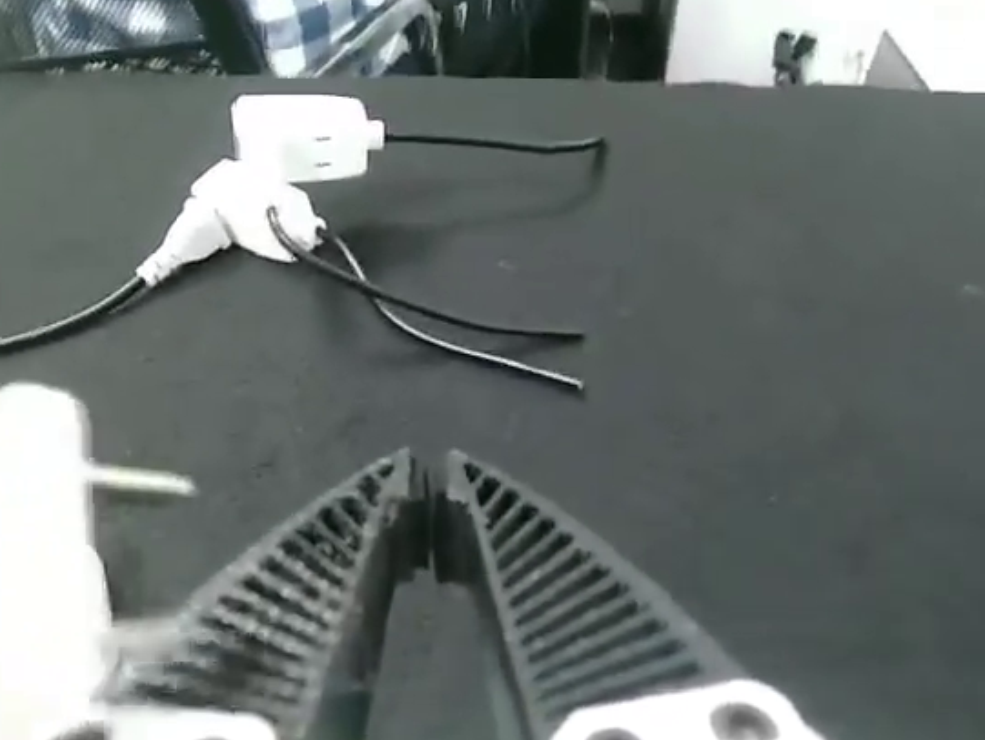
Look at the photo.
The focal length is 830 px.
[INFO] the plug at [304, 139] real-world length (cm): 5.8
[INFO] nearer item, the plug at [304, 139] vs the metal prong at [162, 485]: metal prong
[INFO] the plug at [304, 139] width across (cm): 3.3
